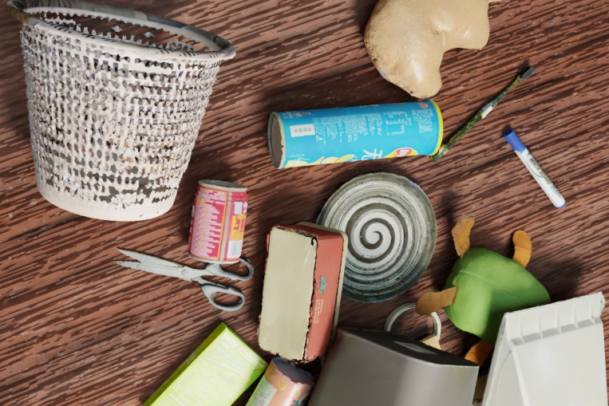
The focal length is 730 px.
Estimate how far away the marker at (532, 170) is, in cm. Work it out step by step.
Edge pixels: (506, 130), (563, 207)
Actual size across the line of sight ~ 13.5 cm
Size in the image = sqrt((563 - 506)**2 + (207 - 130)**2) = 96 px
Depth = focal length * actual size / size in the image = 730 * 13.5 / 96 = 102.7 cm
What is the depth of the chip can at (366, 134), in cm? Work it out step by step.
Edge pixels: (268, 140), (443, 127)
Actual size across the line of sight ~ 22.1 cm
Size in the image = sqrt((443 - 268)**2 + (140 - 127)**2) = 175 px
Depth = focal length * actual size / size in the image = 730 * 22.1 / 175 = 92.2 cm
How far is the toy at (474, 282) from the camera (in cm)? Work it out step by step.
Edge pixels: (527, 234), (448, 319)
Actual size across the line of sight ~ 16.4 cm
Size in the image = sqrt((527 - 448)**2 + (319 - 234)**2) = 116 px
Depth = focal length * actual size / size in the image = 730 * 16.4 / 116 = 103.2 cm
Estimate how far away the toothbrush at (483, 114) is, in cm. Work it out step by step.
Edge pixels: (431, 160), (533, 66)
Actual size across the line of sight ~ 18.7 cm
Size in the image = sqrt((533 - 431)**2 + (160 - 66)**2) = 139 px
Depth = focal length * actual size / size in the image = 730 * 18.7 / 139 = 98.2 cm
